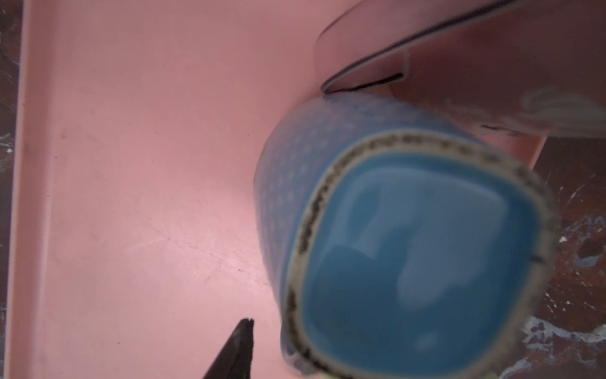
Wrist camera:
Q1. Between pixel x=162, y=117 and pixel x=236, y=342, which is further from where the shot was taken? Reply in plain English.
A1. My answer is pixel x=162, y=117.

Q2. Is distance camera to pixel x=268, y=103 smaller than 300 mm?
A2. yep

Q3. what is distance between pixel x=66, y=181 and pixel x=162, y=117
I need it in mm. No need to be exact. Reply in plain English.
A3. Straight line: 68 mm.

